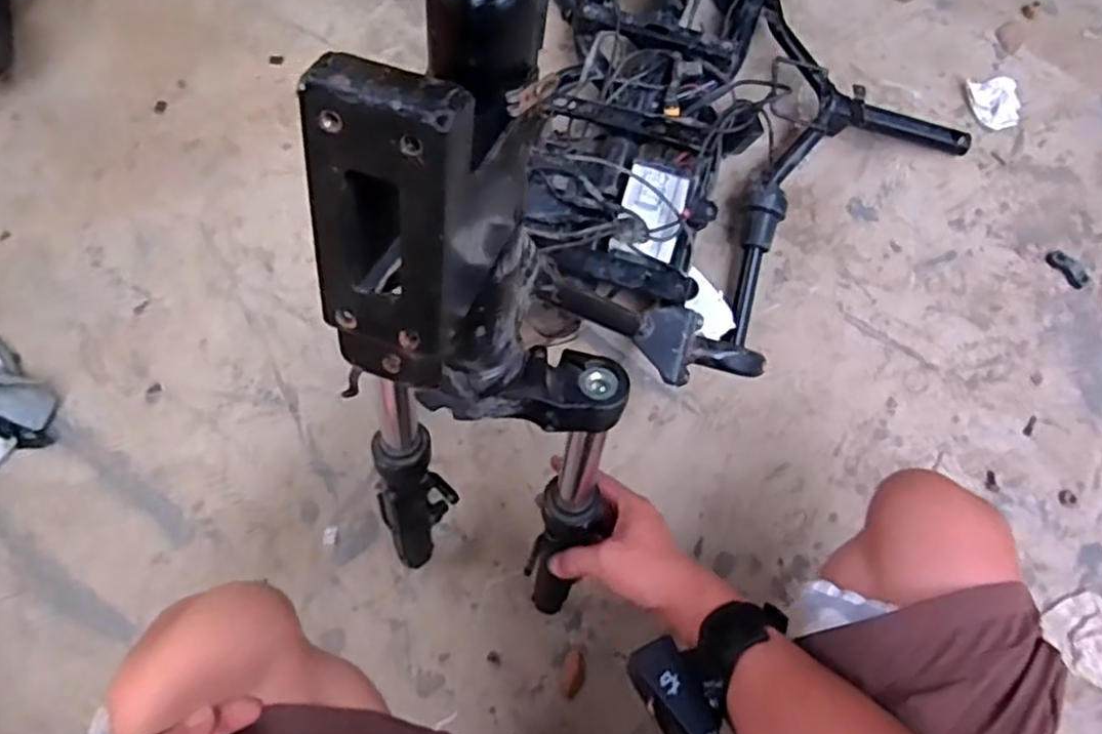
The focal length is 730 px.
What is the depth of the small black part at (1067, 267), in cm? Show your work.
Edge pixels: (1049, 251), (1086, 286)
Physical size ≈ 6.0 cm
Size in pixels = √((1086 − 1049)² + (286 − 251)²) = 51 px
Depth = focal length × physical size / size in pixels = 730 × 6.0 / 51 = 85.9 cm
